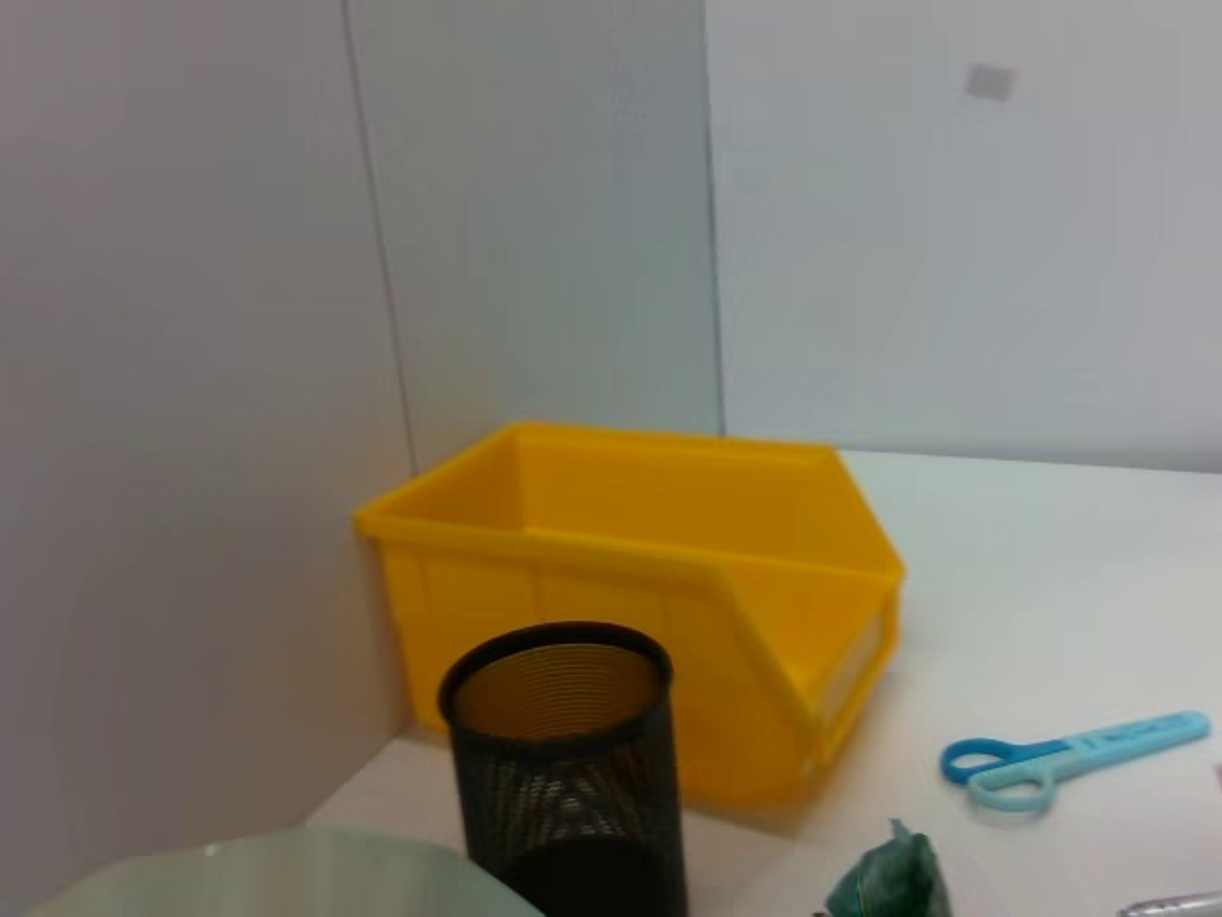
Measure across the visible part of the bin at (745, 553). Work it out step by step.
Real span ≈ 23.7 cm
Opposite edges: (387, 595), (896, 635)
Span in pixels = sqrt((896 - 387)^2 + (635 - 595)^2) = 511 px
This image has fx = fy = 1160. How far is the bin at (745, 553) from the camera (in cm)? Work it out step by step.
Depth = focal length * real span / span in pixels = 1160 * 23.7 / 511 = 53.8 cm
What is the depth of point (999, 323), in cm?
82.3
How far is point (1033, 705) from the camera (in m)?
0.545
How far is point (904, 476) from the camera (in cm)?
83.5
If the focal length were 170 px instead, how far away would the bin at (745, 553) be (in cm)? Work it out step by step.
Depth = focal length * real span / span in pixels = 170 * 23.7 / 511 = 7.9 cm
